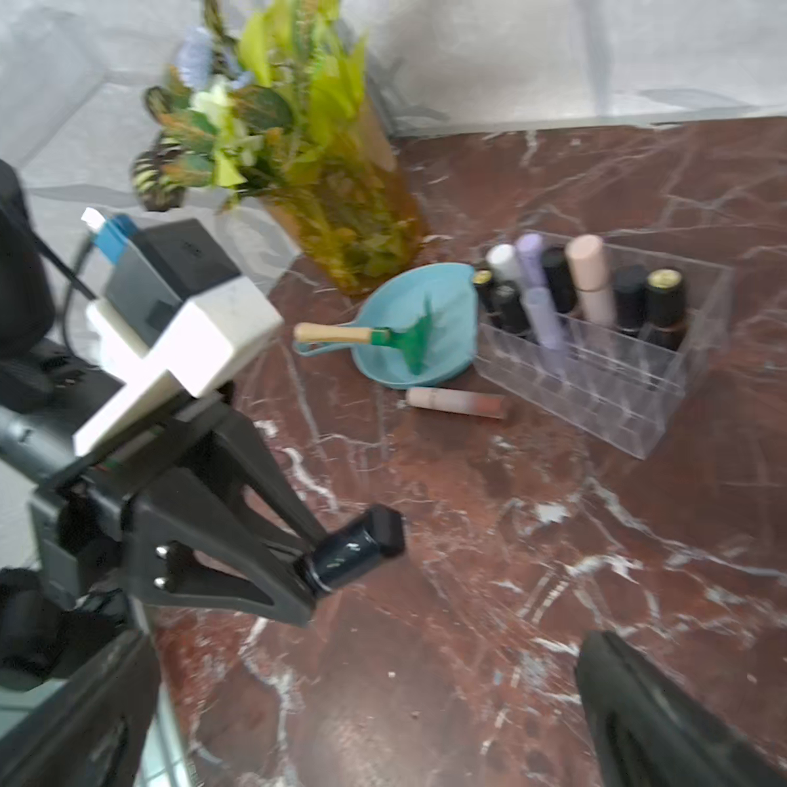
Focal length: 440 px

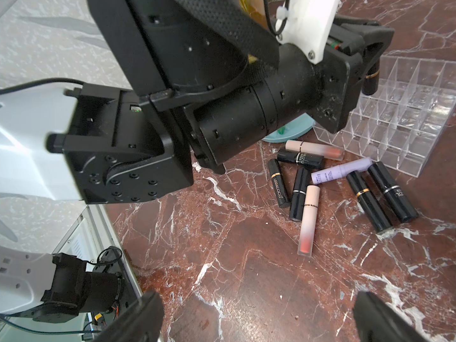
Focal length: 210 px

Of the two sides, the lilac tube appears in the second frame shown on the right.
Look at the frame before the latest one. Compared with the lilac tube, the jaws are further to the left in the image.
